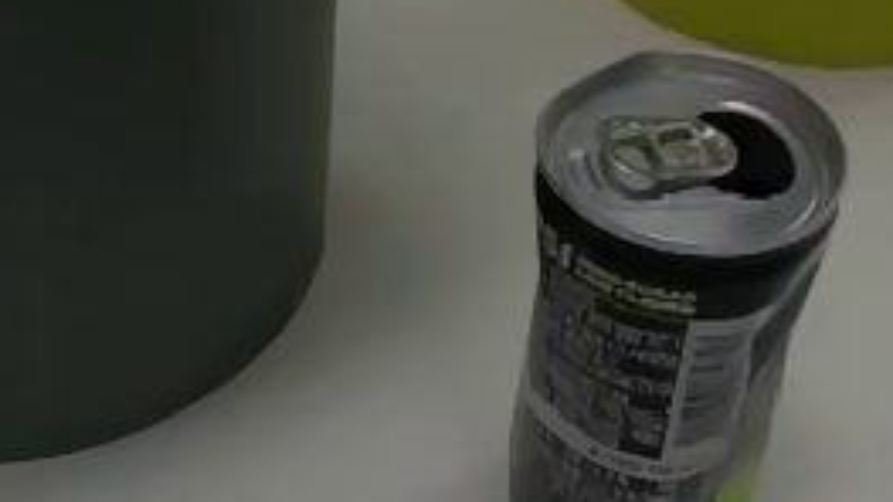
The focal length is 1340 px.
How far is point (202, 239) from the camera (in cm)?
28.4
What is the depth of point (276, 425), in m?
0.32
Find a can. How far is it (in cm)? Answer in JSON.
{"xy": [677, 235], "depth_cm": 21.2}
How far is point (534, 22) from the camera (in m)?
0.42
